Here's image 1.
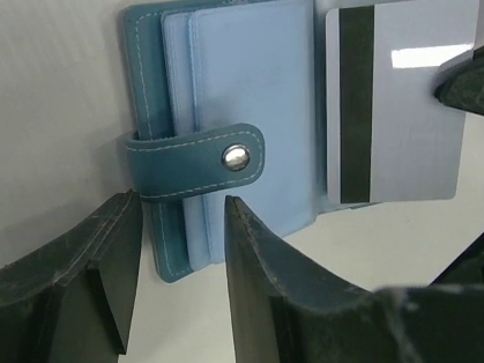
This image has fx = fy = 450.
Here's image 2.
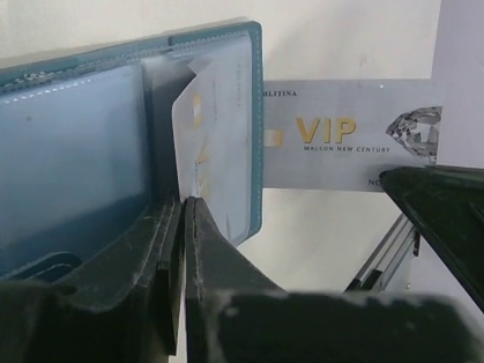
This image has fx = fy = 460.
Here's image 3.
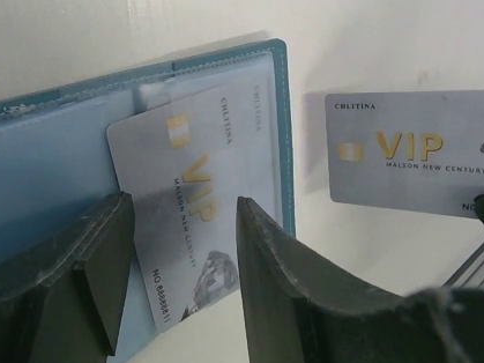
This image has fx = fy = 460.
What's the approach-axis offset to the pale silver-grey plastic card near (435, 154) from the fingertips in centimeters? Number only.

3.7

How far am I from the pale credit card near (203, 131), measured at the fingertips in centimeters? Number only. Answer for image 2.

3.1

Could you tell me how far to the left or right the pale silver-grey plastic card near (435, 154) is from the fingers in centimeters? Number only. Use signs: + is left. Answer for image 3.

-10.4

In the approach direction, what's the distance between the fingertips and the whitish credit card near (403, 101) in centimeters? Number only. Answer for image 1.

5.0

